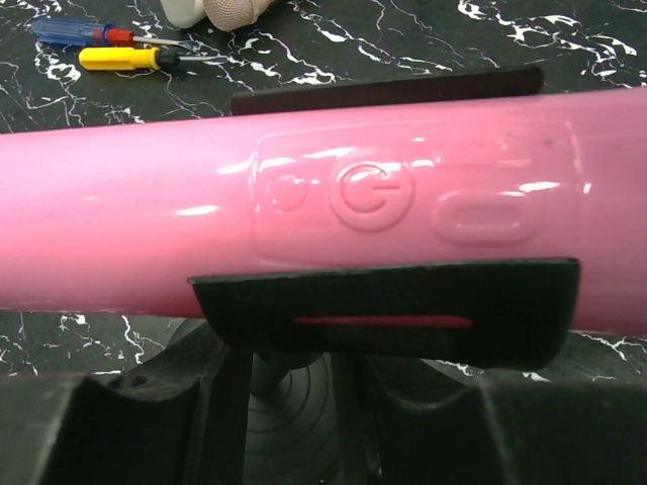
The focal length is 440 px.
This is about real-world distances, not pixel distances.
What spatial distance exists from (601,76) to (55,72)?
48.4 cm

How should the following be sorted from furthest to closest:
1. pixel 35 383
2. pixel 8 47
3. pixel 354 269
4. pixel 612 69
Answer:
1. pixel 8 47
2. pixel 612 69
3. pixel 354 269
4. pixel 35 383

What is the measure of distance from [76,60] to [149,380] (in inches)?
17.92

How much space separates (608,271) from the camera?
0.051 m

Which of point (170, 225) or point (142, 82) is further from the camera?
point (142, 82)

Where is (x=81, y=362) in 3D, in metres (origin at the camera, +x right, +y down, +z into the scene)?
(-0.155, 0.076, 0.269)

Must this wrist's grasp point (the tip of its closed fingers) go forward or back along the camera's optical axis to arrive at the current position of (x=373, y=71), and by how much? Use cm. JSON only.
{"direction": "forward", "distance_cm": 22.5}

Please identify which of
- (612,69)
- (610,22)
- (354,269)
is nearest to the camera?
(354,269)

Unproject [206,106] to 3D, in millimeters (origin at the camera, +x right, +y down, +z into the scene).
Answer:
(-100, -116, 370)

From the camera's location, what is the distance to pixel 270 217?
5.6 cm

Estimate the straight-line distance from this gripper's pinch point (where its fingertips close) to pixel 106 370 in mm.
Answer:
181

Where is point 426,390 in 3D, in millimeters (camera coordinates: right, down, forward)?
(16, 23, 68)

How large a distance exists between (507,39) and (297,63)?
181 mm

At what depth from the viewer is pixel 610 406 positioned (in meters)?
0.034

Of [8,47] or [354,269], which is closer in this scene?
[354,269]

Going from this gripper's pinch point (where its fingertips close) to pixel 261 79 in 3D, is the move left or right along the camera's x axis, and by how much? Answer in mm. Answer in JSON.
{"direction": "left", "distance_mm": 44}

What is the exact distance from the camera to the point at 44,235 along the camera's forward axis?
0.061 meters

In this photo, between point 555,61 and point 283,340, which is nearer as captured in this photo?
point 283,340

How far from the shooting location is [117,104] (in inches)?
14.99

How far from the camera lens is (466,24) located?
393mm

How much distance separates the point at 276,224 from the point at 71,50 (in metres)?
0.486

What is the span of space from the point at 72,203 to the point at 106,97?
1.265 ft

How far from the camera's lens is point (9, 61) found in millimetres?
427

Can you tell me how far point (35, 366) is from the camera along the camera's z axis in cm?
26.9

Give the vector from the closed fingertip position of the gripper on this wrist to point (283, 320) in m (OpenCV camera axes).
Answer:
(0.005, -0.009, -0.090)

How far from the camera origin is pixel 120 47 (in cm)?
40.8

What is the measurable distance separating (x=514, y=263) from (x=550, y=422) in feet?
0.072
